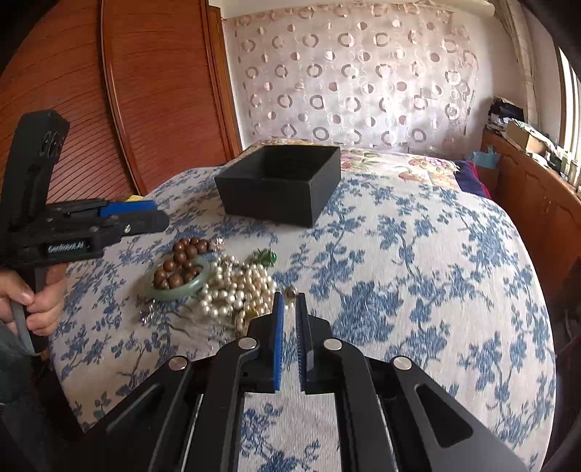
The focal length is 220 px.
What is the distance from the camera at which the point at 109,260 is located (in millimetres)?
257

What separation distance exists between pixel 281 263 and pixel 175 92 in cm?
117.9

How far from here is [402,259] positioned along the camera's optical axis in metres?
0.196

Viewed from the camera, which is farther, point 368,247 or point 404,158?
point 404,158

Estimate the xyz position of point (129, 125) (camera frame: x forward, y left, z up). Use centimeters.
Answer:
(68.1, 69.0, 51.5)

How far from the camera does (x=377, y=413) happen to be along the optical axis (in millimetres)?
46

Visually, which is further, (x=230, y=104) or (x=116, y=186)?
(x=230, y=104)

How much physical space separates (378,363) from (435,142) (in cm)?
218.8

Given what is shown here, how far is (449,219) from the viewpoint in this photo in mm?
231

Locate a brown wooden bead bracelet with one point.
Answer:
(182, 261)

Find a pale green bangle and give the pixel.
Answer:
(178,289)

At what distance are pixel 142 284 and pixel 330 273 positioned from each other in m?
0.206

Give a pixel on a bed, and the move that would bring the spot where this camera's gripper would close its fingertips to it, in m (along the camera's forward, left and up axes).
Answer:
(418,225), offset (0.100, -0.149, 0.059)

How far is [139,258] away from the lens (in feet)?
0.821

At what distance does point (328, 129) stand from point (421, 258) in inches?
81.41

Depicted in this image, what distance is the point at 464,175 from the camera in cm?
91.6

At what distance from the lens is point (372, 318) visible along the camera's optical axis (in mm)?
156

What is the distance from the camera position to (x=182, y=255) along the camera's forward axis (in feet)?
0.659

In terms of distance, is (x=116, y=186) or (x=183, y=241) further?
(x=116, y=186)

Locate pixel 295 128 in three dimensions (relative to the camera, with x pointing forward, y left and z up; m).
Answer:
(2.023, -0.057, 1.163)

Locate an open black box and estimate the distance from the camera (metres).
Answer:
(280, 182), 0.224 metres
